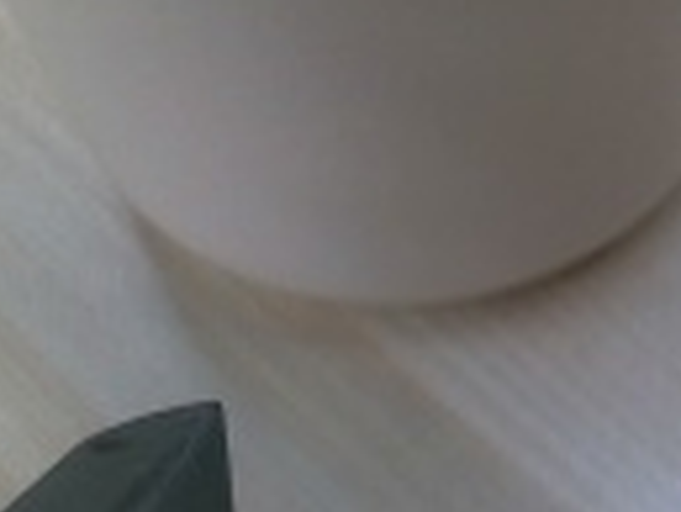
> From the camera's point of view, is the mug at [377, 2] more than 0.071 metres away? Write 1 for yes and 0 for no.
1
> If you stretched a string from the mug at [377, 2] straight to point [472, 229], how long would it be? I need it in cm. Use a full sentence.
The direct distance between the mug at [377, 2] and point [472, 229] works out to 3.3 centimetres.
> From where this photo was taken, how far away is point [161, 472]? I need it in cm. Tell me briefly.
The camera sees point [161, 472] at a depth of 8.6 centimetres.
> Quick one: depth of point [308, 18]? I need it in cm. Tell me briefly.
Along the camera's viewing axis, point [308, 18] is 10.1 centimetres out.
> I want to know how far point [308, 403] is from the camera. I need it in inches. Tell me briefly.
The range from the camera to point [308, 403] is 5.4 inches.
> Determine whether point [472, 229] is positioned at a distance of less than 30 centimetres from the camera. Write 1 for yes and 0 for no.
1
